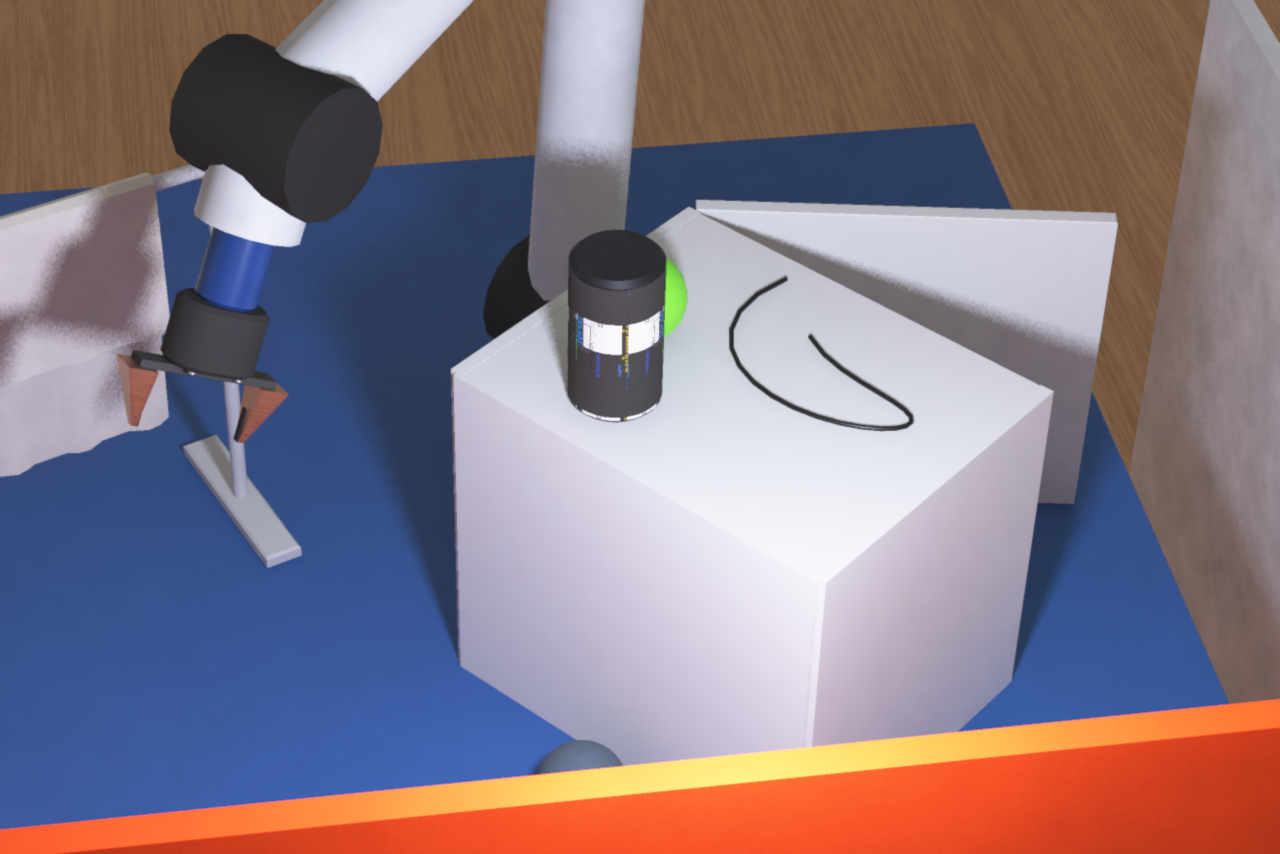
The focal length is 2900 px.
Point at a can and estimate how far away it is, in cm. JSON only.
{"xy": [616, 325], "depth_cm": 194.2}
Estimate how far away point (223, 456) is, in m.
2.385
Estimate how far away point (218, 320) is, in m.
1.919
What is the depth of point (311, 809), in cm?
148.3
